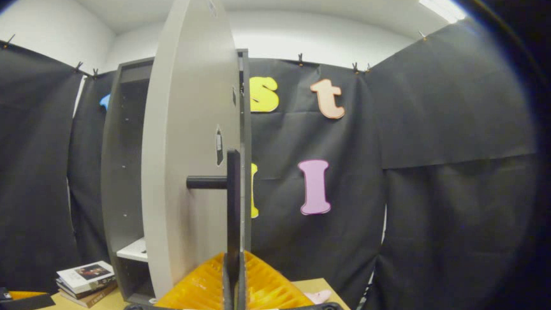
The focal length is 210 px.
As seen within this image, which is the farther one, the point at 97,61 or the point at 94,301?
the point at 97,61

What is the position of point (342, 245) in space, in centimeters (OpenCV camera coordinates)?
(37.9, 51.8, 94.0)

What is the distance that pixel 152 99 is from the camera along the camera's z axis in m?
0.11

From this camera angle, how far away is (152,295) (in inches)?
15.47

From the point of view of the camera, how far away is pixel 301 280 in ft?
2.94

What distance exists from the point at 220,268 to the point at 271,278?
0.111 feet

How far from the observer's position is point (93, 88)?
0.81 m

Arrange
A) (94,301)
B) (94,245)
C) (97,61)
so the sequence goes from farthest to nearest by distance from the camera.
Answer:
(97,61) > (94,245) > (94,301)

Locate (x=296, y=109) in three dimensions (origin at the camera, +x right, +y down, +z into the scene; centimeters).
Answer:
(11.7, -26.7, 103.6)

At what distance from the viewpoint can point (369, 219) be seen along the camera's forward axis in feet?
3.14

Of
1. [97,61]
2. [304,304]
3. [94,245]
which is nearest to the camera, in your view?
[304,304]

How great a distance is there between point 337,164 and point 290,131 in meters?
0.29

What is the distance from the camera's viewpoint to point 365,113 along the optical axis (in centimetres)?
104.7

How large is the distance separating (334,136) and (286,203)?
17.43 inches

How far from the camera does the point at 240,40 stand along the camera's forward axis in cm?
114.2

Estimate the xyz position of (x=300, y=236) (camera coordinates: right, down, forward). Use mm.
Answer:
(135, 442, 918)

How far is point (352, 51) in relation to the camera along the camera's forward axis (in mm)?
1243

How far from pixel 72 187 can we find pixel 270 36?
1.62 m

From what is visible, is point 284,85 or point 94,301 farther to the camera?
point 284,85

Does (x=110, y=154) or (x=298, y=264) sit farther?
(x=298, y=264)

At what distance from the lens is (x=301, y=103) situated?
1045 mm

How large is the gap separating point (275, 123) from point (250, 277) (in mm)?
950

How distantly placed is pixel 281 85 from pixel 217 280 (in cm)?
109.3
